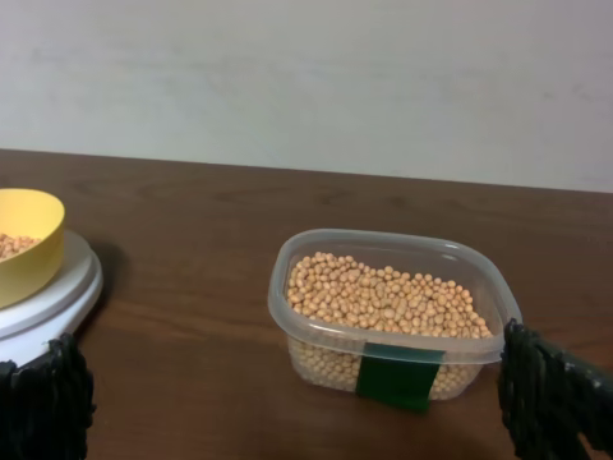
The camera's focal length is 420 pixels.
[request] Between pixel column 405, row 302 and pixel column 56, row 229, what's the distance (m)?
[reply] Somewhere around 0.261 meters.
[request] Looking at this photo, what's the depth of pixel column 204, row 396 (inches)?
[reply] I'd say 11.0 inches.
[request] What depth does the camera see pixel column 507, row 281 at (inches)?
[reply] Depth: 16.2 inches.
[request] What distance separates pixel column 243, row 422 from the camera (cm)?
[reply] It's roughly 26.6 centimeters from the lens.
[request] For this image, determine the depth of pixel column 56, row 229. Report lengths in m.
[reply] The depth is 0.297 meters.
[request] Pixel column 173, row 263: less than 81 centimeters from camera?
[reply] yep
